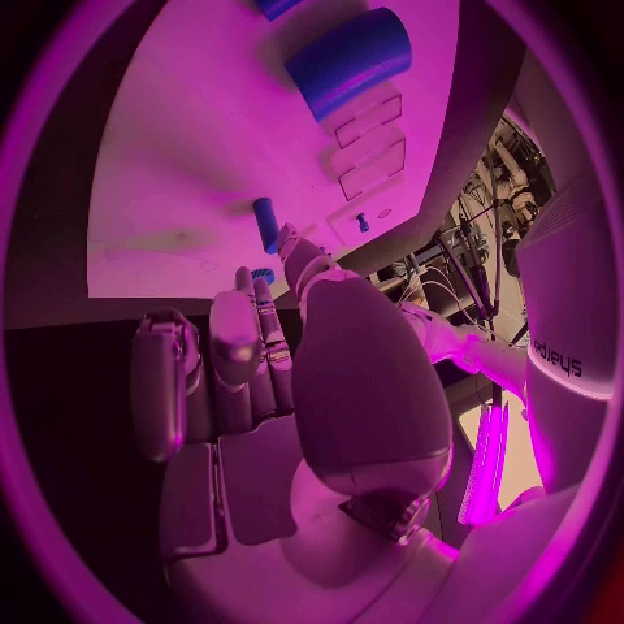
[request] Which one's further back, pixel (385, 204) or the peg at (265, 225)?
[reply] Pixel (385, 204).
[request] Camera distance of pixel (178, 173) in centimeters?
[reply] 8.4 centimetres.
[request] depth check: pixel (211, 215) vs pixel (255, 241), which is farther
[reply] Pixel (255, 241).
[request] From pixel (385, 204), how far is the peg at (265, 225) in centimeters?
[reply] 19.0 centimetres.
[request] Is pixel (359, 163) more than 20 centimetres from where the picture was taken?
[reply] No.
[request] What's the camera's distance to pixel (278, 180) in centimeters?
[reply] 13.4 centimetres.
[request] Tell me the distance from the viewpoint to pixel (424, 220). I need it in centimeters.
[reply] 35.1 centimetres.
